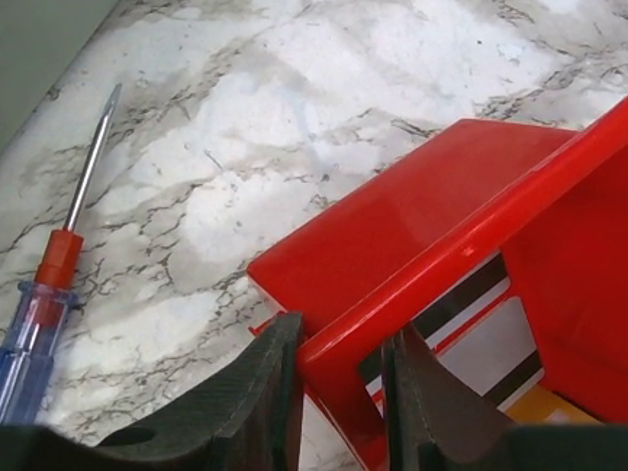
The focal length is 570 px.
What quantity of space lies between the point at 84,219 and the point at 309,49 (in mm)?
143

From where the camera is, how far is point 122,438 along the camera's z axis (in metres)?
0.07

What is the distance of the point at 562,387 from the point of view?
24.4cm

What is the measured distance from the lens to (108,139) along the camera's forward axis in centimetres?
28.7

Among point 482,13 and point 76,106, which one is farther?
point 482,13

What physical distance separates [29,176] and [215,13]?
0.12 m

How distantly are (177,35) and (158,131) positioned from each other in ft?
0.18

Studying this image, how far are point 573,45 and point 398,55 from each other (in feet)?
0.36

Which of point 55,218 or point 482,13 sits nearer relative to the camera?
point 55,218

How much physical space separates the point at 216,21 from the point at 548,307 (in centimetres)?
22.1

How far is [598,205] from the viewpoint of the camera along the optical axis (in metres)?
0.17

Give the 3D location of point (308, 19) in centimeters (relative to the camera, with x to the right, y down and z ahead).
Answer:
(-0.3, -11.7, 31.4)

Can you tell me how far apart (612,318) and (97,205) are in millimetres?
229

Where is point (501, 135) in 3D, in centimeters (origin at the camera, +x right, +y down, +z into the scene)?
(6.5, -3.5, 19.4)

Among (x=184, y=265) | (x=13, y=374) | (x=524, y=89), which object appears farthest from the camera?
(x=524, y=89)

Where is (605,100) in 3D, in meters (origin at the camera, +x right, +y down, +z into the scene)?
(0.170, -0.079, 0.320)

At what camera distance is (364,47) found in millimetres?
313

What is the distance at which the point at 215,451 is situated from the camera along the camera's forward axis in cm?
6.7

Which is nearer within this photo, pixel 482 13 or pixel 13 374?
pixel 13 374

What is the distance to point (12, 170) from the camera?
279mm

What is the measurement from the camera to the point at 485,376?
240 mm

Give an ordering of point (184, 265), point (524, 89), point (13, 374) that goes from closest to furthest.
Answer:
1. point (13, 374)
2. point (184, 265)
3. point (524, 89)

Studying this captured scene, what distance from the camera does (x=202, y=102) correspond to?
296mm
